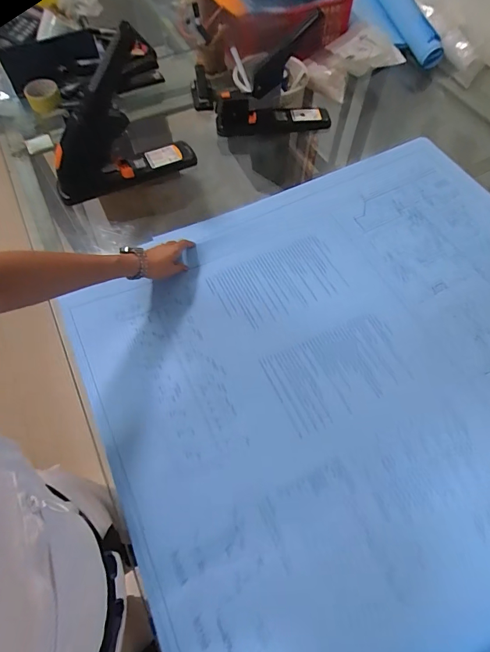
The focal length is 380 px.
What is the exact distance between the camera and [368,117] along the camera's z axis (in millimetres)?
1397

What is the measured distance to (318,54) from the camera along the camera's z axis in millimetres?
1178

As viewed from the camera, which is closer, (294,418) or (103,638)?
(103,638)

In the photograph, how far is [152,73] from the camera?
1122mm

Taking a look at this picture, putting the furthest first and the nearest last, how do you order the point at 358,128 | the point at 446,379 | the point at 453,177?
the point at 358,128 > the point at 453,177 > the point at 446,379

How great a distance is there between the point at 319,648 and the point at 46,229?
960 mm

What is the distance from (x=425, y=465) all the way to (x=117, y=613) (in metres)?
0.462

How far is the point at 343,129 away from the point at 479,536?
150.8 cm

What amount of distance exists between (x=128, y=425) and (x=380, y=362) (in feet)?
1.454

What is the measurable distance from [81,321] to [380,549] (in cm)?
61.4

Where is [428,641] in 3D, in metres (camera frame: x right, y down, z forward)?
(0.225, 0.388, 0.463)

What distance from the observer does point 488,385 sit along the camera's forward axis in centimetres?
65.3

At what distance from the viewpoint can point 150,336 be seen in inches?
27.52

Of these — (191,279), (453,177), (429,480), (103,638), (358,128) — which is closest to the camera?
(103,638)

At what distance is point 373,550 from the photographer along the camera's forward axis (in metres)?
0.520

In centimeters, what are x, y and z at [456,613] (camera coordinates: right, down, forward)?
(26.8, 36.5, 47.9)

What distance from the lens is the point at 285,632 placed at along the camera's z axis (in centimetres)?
49.0

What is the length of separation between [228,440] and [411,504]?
0.285 meters

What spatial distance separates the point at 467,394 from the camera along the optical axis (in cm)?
64.2

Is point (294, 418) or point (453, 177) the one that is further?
point (453, 177)

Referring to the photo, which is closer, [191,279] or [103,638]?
[103,638]

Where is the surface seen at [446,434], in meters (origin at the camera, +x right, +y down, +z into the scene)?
(0.323, 0.175, 0.605)

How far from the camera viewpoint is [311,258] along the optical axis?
2.559 feet
